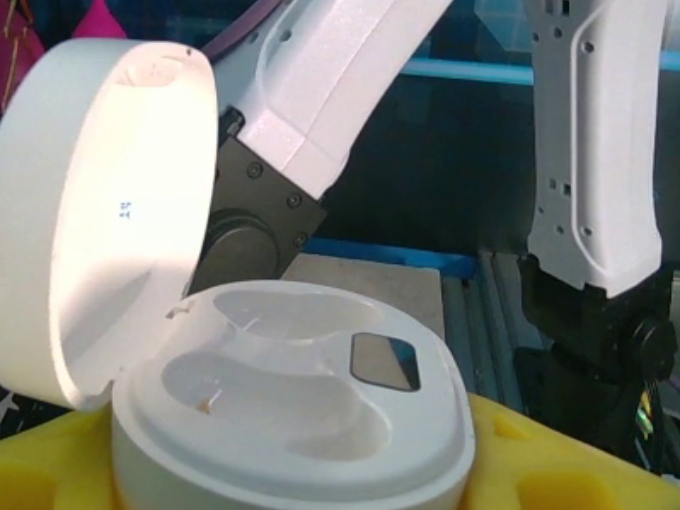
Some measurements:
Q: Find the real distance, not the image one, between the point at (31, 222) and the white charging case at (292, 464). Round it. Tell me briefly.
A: distance from the point at (31, 222) to the white charging case at (292, 464) is roughly 5 centimeters
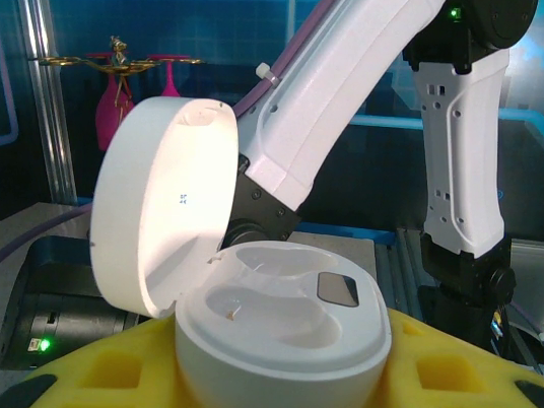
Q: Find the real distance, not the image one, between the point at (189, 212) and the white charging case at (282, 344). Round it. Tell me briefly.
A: distance from the point at (189, 212) to the white charging case at (282, 344) is roughly 4 centimeters
